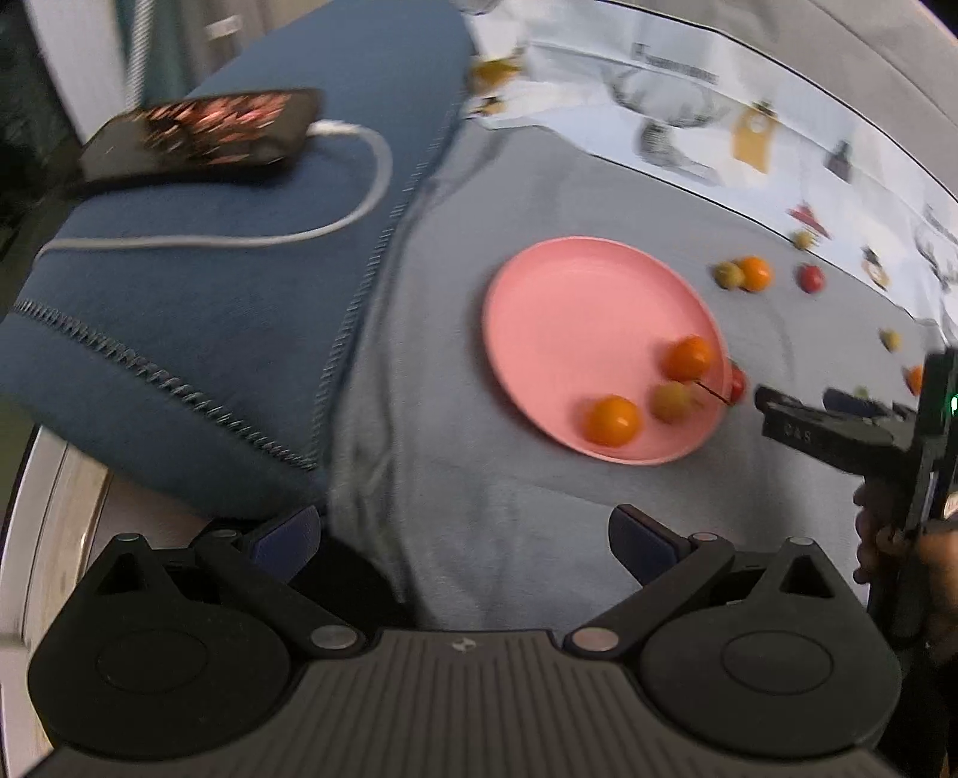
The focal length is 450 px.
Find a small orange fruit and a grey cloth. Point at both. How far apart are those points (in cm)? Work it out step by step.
Small orange fruit: pixel (614, 419), depth ≈ 28.2 cm
Grey cloth: pixel (484, 519), depth ≈ 27.7 cm
Gap across the image ≈ 10.6 cm
Depth gap = 28.2 - 27.7 = 0.5 cm
Total distance = sqrt(gap across the image^2 + depth gap^2) = sqrt(10.6^2 + 0.5^2) = 10.6 cm
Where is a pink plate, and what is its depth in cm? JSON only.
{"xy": [580, 317], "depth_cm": 34.3}
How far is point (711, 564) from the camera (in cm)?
7.9
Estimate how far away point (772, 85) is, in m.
0.40
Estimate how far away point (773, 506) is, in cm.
28.9
